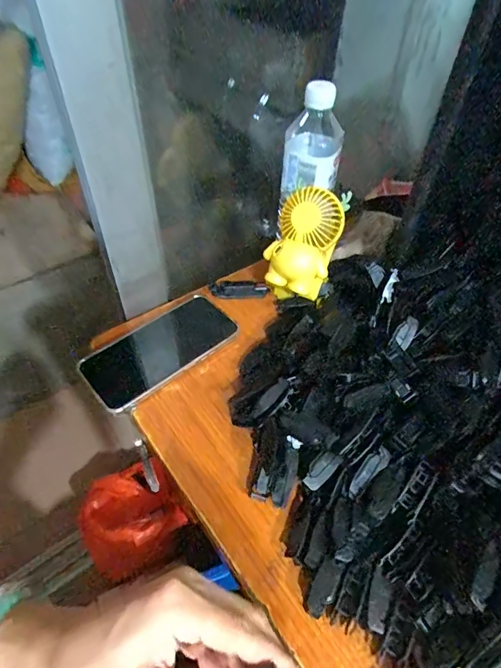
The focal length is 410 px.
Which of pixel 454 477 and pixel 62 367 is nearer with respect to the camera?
pixel 454 477

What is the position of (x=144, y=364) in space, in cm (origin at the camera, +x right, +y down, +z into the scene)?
(-15.0, 4.4, 58.3)

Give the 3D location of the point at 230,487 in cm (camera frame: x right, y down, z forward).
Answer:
(-1.7, 13.3, 35.5)

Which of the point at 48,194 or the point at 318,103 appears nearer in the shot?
the point at 318,103

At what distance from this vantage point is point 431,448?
32.0 centimetres

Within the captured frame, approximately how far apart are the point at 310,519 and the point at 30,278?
1352 millimetres

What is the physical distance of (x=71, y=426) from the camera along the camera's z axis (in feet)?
3.780

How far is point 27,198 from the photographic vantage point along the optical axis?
4.906 ft

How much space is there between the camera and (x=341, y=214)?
42.7 cm

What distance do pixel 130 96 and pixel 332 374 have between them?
1.119ft

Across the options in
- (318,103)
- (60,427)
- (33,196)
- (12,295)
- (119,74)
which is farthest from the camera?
(33,196)

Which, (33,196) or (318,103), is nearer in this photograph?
(318,103)

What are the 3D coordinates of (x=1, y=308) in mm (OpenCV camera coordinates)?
(-816, -83, 1348)

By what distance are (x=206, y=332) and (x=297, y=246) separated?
220 mm

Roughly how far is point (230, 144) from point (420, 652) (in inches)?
24.77

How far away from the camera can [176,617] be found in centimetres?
20.2

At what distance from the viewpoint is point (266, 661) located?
0.202 meters

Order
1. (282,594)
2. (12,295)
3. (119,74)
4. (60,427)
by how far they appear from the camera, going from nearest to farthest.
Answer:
1. (282,594)
2. (119,74)
3. (60,427)
4. (12,295)

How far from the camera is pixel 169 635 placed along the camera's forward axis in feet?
0.653

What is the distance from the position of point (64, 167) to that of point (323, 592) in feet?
5.857

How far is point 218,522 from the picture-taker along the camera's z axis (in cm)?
34.1

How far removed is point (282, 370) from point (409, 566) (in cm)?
18.9

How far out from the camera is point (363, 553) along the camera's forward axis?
0.299 meters
